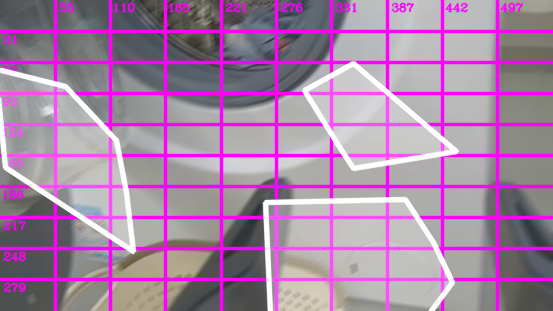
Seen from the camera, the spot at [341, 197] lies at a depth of 53.6 centimetres.
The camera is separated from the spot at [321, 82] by 48.5 centimetres.
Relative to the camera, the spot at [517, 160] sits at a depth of 84.5 centimetres.
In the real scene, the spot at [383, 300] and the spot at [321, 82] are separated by 29.4 centimetres, point to point.
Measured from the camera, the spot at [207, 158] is 59.3 centimetres away.
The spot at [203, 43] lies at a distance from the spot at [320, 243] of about 27.8 centimetres.
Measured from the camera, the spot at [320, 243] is 59.0 centimetres away.
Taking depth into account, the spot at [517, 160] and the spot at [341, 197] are 47.9 centimetres apart.
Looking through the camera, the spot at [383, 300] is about 61.3 centimetres away.
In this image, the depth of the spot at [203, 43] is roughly 62.0 centimetres.
